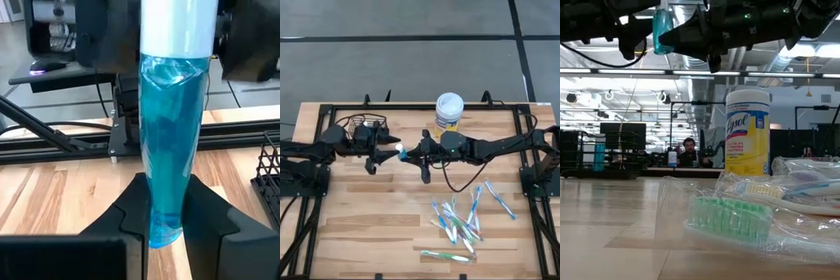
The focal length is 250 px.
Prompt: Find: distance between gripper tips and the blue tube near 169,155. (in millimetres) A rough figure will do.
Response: Distance is 30 millimetres.

